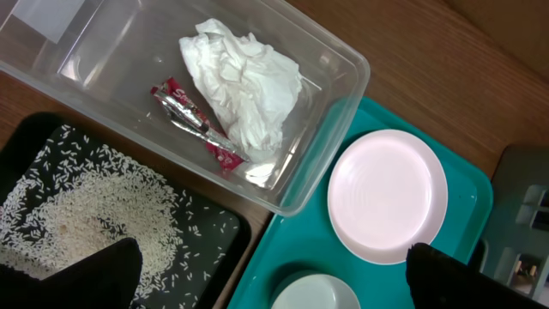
[request] How far forward is the teal tray near (x=300, y=245), measured from the fingertips along where the gripper points?
[reply] 21.4 centimeters.
[request] Relative to my gripper, is the red wrapper near (x=229, y=160) on the left or the right?
[reply] Left.
[request] remaining fingertip advance to the red wrapper near (x=229, y=160)?
[reply] 23.2 centimeters.
[request] Sideways adjustment for the teal tray near (x=300, y=245)?
[reply] 3.4 centimeters right.
